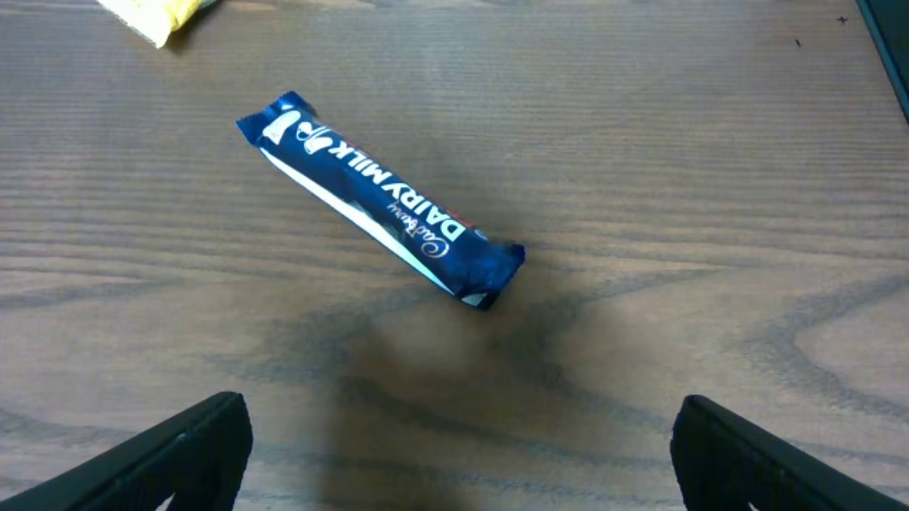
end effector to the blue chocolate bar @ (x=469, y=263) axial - 0.099 metres
